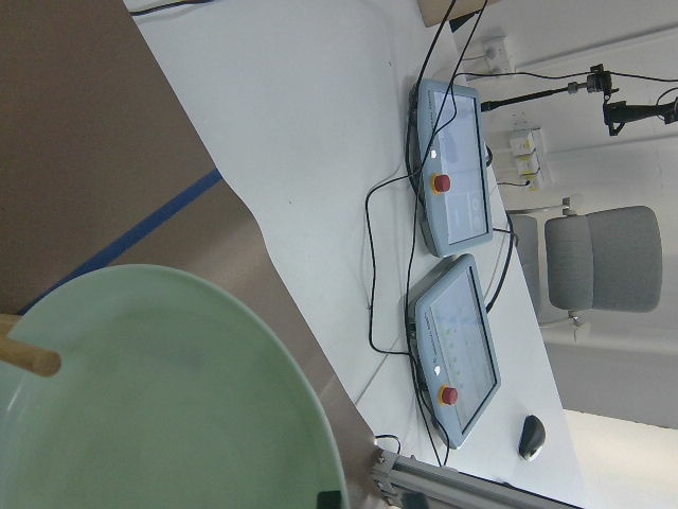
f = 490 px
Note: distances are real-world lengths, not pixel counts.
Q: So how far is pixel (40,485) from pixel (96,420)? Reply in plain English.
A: ~39 millimetres
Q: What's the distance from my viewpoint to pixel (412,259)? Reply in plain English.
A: Roughly 834 millimetres from the viewpoint.
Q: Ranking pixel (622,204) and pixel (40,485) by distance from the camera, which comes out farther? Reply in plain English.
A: It would be pixel (622,204).
